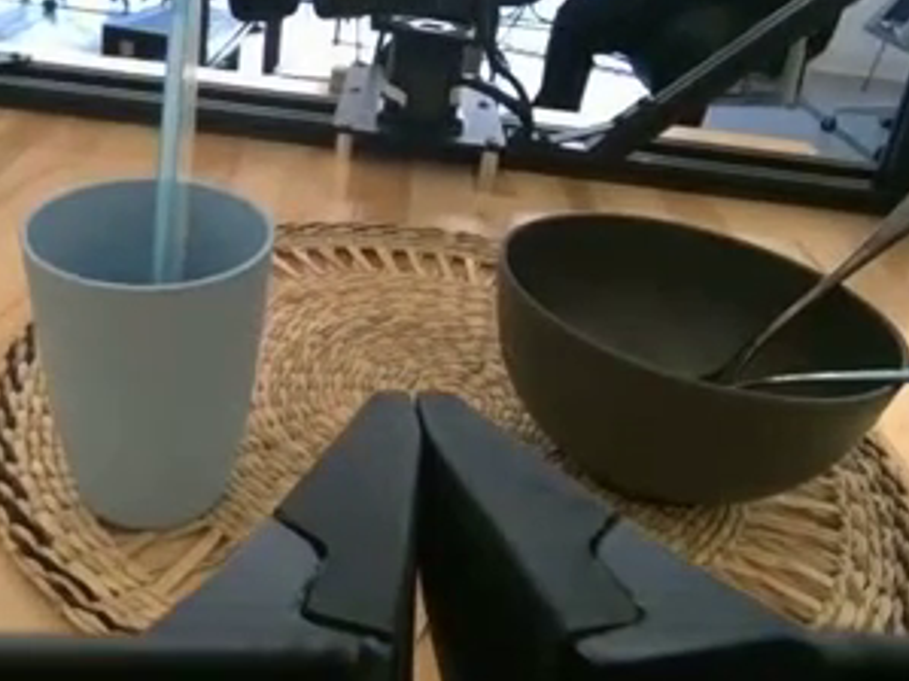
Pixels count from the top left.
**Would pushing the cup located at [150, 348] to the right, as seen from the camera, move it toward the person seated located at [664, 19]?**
yes

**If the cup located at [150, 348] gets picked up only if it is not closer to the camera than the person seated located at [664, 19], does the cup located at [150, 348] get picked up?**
no

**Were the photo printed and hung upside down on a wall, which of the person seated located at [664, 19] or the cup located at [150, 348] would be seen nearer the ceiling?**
the cup

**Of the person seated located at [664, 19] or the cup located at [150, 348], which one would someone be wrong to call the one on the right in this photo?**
the cup

